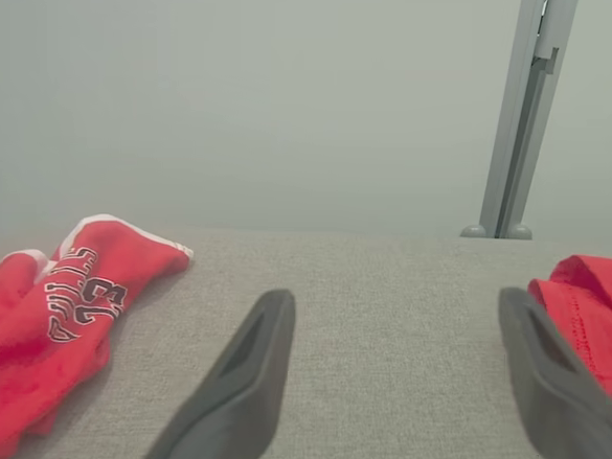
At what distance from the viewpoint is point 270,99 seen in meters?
0.712

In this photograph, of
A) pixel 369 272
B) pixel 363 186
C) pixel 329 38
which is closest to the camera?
pixel 369 272

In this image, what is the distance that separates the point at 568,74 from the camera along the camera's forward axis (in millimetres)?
667

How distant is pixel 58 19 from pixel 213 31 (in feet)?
0.602

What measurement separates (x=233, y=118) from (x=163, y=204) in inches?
6.59

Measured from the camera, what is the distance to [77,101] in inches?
29.02

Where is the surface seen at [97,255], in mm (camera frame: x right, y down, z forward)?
(-116, 16, 318)

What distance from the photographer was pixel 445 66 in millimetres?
673

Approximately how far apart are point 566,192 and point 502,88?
0.649 feet

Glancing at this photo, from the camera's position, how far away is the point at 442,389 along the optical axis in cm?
25.8

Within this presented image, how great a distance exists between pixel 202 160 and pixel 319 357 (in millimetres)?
520

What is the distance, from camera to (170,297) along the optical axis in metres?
0.348

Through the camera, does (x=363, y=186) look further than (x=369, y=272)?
Yes

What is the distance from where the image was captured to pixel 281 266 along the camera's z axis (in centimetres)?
38.8

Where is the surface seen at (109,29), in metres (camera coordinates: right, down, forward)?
(-0.234, -0.241, 0.695)

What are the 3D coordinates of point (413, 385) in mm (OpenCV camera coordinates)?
(56, 83, 262)

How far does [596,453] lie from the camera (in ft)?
0.197

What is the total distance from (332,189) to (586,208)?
0.395 meters

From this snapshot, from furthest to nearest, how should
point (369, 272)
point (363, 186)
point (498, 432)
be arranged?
point (363, 186), point (369, 272), point (498, 432)

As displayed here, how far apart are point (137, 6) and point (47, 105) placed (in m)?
0.180

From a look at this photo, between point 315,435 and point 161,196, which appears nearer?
point 315,435

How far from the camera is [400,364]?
0.277 m

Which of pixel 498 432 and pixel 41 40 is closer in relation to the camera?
pixel 498 432
